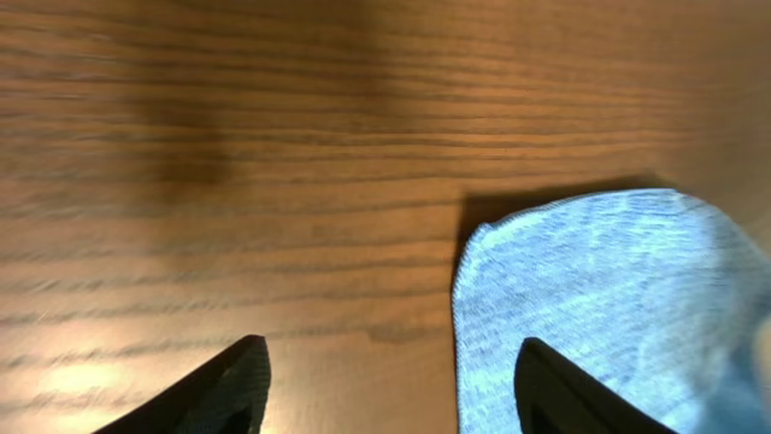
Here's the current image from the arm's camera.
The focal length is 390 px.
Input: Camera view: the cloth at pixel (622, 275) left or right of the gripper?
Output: right
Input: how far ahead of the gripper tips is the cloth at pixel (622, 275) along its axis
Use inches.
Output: 5.3 in
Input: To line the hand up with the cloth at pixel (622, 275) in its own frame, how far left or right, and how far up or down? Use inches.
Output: right: 5.9 in and down: 2.7 in
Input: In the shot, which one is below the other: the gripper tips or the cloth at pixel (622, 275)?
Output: the gripper tips
